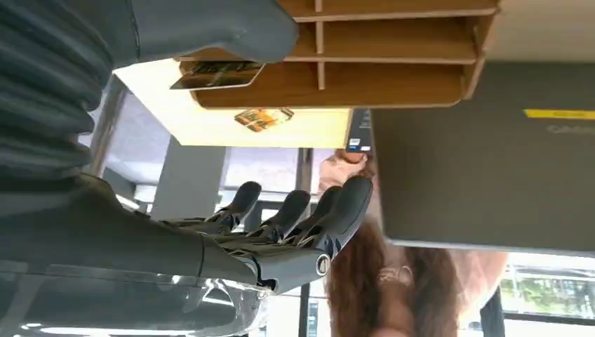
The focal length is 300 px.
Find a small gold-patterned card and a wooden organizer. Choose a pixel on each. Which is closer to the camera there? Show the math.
Small gold-patterned card: at (263, 116), depth ≈ 50.4 cm
Wooden organizer: at (393, 49), depth ≈ 19.9 cm
Comparison: 19.9 < 50.4
Closer to the camera: wooden organizer
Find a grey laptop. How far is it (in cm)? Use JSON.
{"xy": [477, 155], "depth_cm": 23.7}
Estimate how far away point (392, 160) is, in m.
0.236
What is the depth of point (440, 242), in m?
0.185
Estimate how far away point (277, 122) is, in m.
0.521
